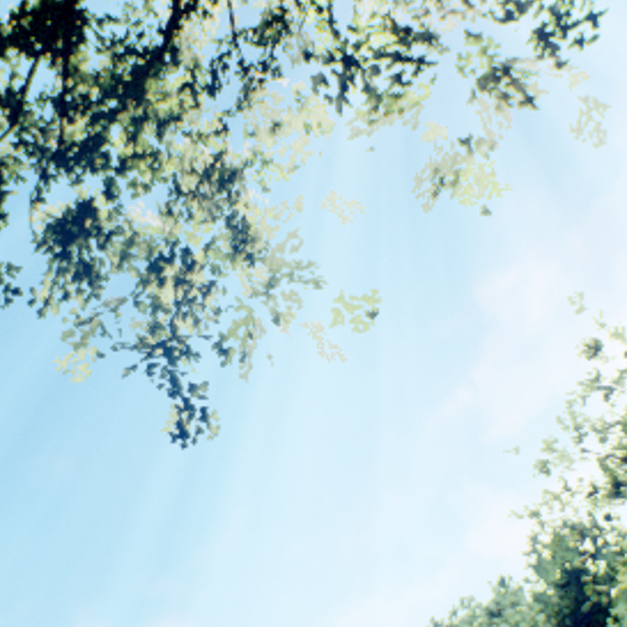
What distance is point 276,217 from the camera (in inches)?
441

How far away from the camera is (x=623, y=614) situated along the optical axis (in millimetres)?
77631

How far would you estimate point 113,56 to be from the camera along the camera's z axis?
483 inches

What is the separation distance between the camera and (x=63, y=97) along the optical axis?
27.5ft

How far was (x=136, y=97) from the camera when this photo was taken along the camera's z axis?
1025cm
